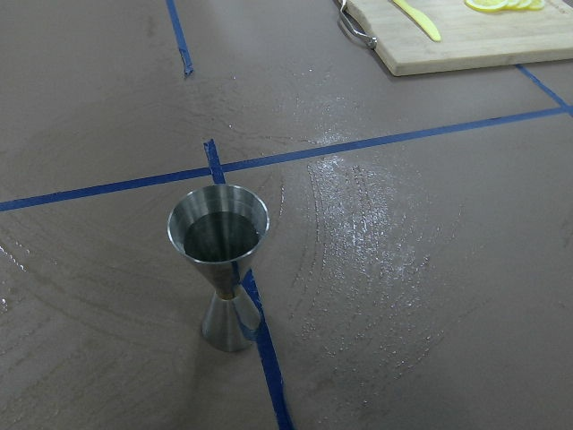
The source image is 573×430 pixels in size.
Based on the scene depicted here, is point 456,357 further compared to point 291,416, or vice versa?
point 456,357

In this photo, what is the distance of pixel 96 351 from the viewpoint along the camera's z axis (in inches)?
10.72

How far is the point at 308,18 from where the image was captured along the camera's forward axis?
1.857 feet

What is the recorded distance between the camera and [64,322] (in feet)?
0.929

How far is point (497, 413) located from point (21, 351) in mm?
307

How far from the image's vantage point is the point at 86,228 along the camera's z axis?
33.2 centimetres

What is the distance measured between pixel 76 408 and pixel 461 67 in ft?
1.690

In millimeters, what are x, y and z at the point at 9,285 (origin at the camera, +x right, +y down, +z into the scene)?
(-200, 49, 298)

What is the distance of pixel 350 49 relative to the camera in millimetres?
522

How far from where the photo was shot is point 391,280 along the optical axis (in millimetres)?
317

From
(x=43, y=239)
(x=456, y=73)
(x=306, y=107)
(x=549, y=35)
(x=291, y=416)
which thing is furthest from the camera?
(x=549, y=35)

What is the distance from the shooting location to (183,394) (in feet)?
0.847

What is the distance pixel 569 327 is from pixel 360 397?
16.7cm

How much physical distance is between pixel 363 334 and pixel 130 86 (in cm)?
35.5

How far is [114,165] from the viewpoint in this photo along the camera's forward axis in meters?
0.377

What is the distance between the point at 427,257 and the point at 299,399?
0.150 m

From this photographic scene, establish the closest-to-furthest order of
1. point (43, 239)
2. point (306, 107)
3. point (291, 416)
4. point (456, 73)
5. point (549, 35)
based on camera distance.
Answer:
1. point (291, 416)
2. point (43, 239)
3. point (306, 107)
4. point (456, 73)
5. point (549, 35)

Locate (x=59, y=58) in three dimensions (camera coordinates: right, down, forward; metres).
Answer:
(-0.262, -0.183, 0.478)

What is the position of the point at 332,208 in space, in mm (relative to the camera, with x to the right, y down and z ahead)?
(39, -8, 359)

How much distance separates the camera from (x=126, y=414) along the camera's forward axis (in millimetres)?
249

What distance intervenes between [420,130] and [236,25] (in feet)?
0.929

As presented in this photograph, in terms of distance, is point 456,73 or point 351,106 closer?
point 351,106

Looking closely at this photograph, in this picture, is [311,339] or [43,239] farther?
[43,239]
